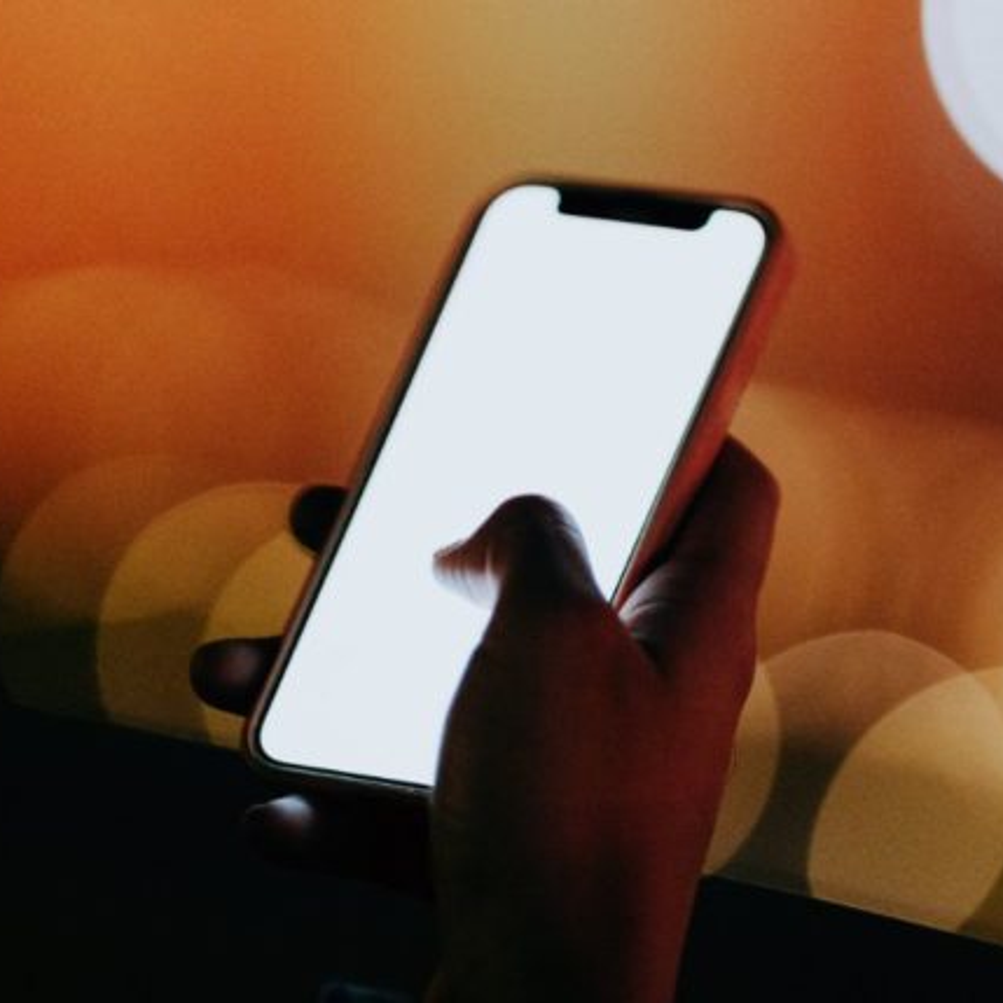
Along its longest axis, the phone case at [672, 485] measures 6in.
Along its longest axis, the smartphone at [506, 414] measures 6in.
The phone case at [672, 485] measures 3in across.
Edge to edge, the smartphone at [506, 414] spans 3in.
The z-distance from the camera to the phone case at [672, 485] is 22in.
